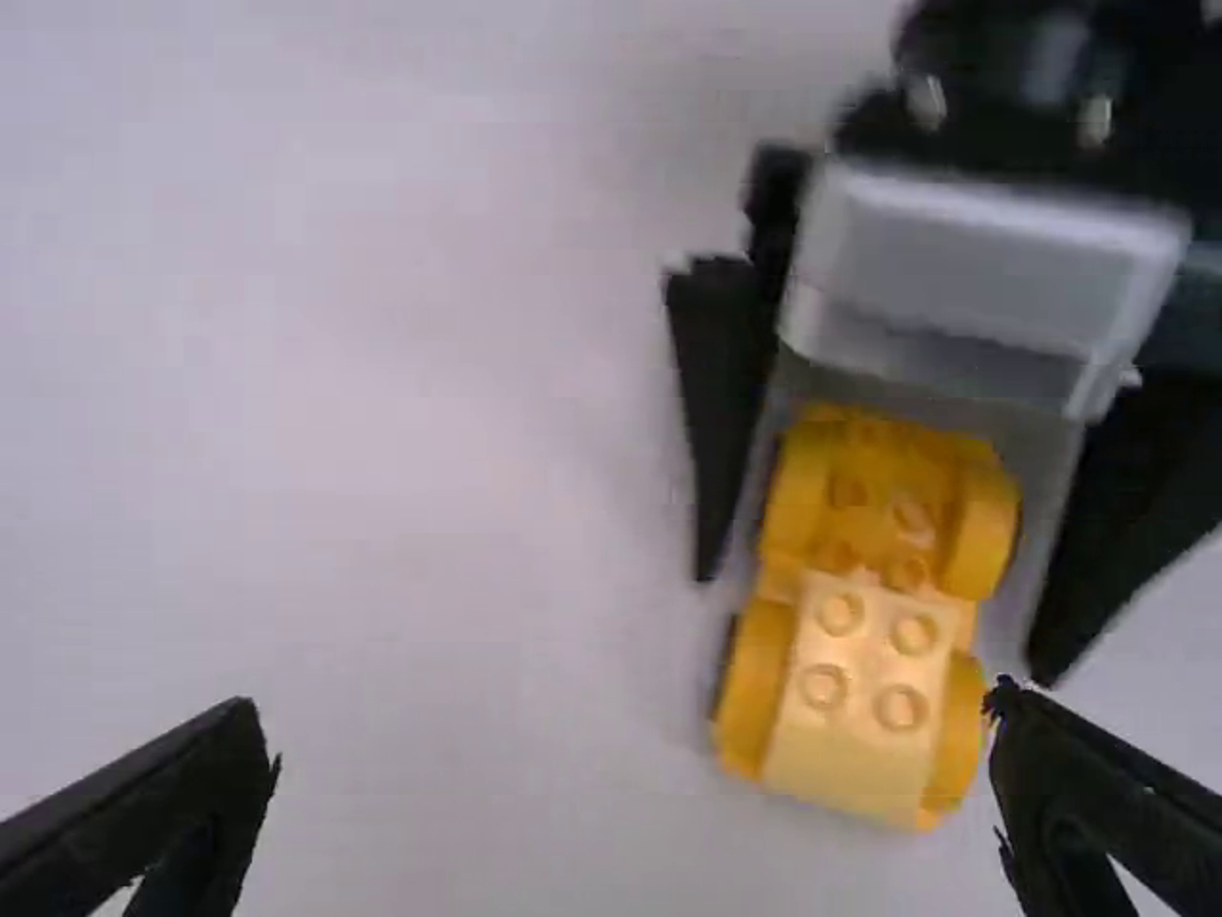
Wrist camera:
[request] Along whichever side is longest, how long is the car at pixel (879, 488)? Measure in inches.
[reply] 3.7 inches
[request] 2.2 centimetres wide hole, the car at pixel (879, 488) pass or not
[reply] No
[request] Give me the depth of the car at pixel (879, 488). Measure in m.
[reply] 0.187 metres
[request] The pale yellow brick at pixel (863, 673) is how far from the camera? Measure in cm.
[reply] 15.8 centimetres
